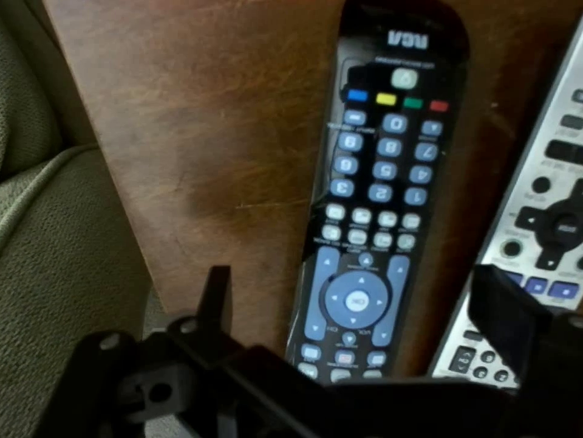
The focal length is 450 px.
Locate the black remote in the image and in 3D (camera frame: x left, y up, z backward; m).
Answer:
(377, 188), at (-0.032, 0.011, -0.168)

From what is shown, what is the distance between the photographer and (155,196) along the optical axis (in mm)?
192

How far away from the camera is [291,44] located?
0.178 metres

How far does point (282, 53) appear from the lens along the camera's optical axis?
0.179 metres

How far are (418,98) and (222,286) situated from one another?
0.094 metres

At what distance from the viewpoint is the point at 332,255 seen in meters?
0.178

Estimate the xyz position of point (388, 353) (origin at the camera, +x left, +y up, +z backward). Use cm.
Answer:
(-4.1, -5.8, -19.2)

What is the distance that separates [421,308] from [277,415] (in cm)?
15.8

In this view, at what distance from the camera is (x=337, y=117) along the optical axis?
163 millimetres

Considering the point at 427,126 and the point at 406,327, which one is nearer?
the point at 427,126

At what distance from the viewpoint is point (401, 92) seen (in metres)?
0.158

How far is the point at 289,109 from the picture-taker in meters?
0.186

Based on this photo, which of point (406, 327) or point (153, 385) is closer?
point (153, 385)

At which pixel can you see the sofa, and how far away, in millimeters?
(42, 274), 267 millimeters

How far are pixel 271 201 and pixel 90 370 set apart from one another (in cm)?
11.6

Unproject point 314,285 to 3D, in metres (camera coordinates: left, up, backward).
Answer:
(-0.009, -0.027, -0.182)

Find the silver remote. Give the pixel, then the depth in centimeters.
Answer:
(565,225), 18.5 centimeters

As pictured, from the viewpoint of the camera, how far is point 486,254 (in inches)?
7.51

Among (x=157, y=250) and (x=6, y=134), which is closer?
(x=157, y=250)

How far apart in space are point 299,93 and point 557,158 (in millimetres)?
103
